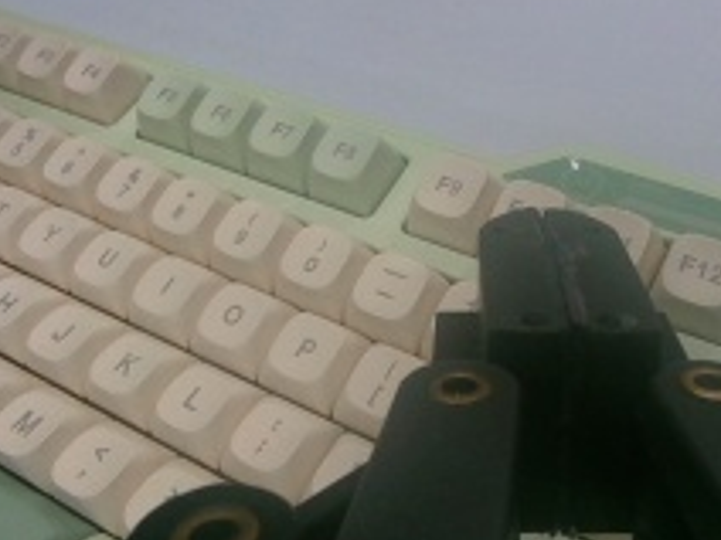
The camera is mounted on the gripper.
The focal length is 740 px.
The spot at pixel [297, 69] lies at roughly 10 inches from the camera.
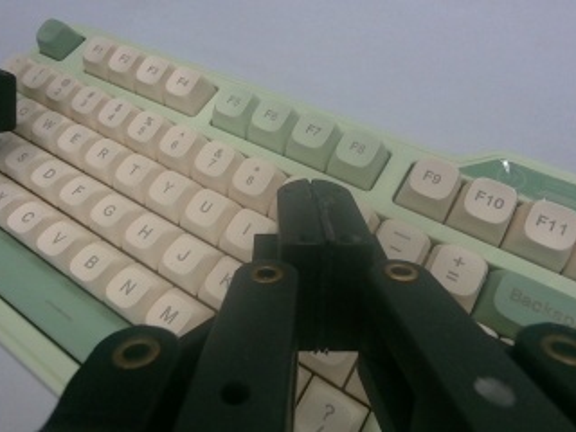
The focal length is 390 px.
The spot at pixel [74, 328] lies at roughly 5 inches from the camera.
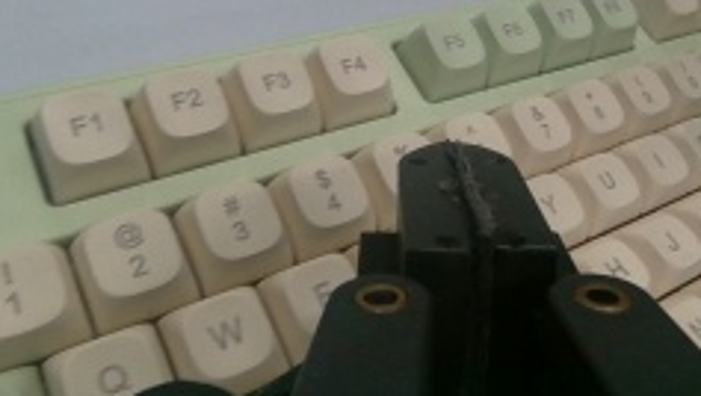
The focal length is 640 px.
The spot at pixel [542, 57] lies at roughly 7 inches from the camera.
